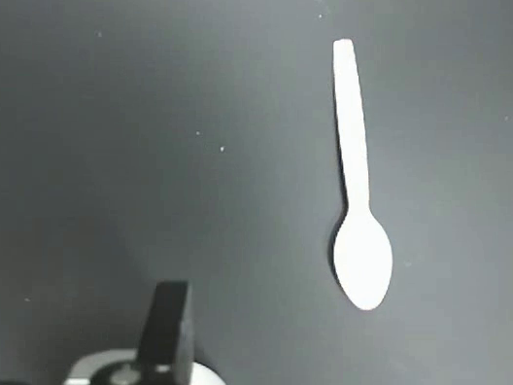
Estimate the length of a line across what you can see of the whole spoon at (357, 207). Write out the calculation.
True size: about 15.0 cm
Endpoints: (344, 39), (366, 310)
Size in the image = sqrt((366 - 344)^2 + (310 - 39)^2) = 272 px
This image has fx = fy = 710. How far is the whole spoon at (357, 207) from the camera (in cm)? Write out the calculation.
Depth = focal length * true size / size in the image = 710 * 15.0 / 272 = 39.2 cm
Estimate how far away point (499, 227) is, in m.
0.41
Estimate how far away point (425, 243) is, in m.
0.40
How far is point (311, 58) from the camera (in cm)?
37.9
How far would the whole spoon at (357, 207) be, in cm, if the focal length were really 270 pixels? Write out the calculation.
Depth = focal length * true size / size in the image = 270 * 15.0 / 272 = 14.9 cm
